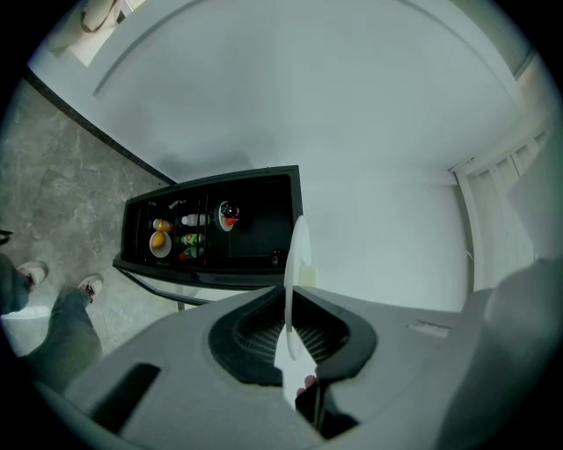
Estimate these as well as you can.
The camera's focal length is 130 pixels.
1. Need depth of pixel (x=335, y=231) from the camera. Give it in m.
around 0.813 meters
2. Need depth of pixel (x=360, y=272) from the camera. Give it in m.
around 0.747 meters
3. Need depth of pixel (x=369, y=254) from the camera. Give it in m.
around 0.761 meters
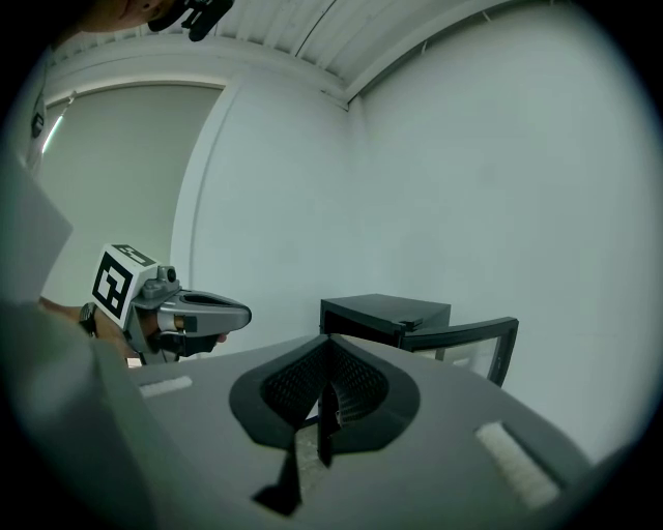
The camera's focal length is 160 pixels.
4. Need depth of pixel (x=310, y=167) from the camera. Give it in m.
around 0.885 meters
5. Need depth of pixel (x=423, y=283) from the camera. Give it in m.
around 0.691 meters
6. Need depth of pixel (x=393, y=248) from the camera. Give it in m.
around 0.825 meters
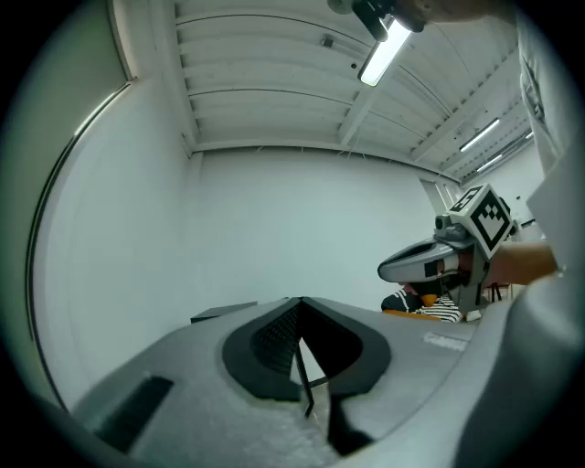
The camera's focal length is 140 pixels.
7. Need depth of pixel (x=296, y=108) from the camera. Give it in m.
around 1.275 meters
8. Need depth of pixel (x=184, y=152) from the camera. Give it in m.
around 1.116 meters
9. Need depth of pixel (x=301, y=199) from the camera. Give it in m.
around 1.496 meters
